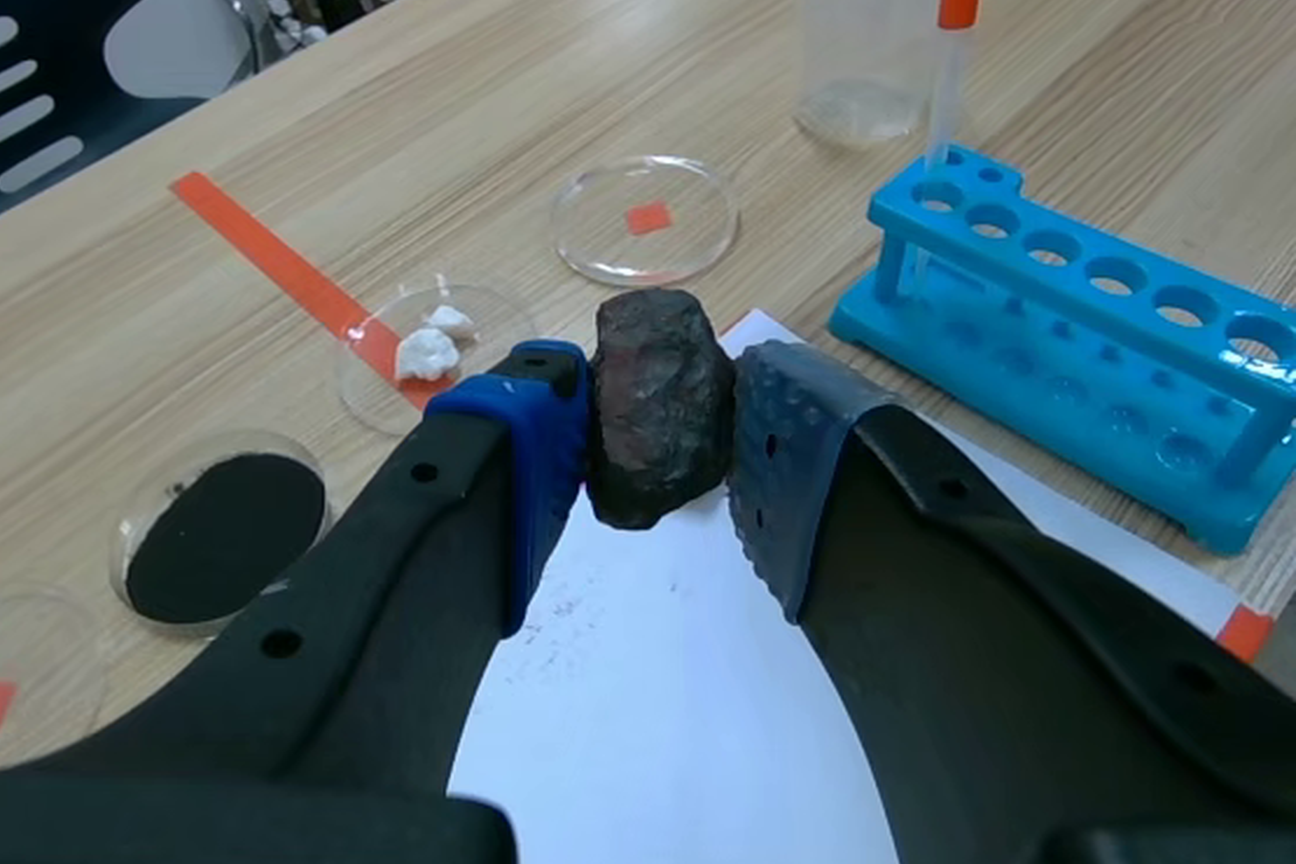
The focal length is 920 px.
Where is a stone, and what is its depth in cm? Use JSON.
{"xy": [659, 370], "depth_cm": 14.5}
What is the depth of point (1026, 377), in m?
0.352
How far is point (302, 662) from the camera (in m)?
0.076
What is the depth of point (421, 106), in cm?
55.2
